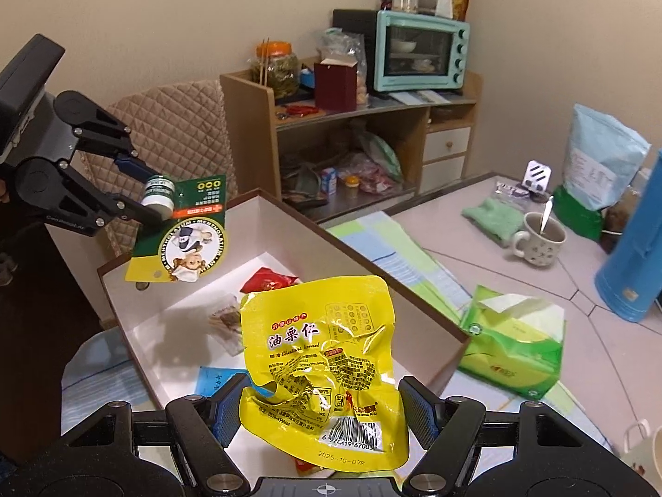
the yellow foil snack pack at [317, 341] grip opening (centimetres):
5.7
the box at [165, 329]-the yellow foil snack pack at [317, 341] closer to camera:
yellow foil snack pack
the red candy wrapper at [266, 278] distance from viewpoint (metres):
0.477
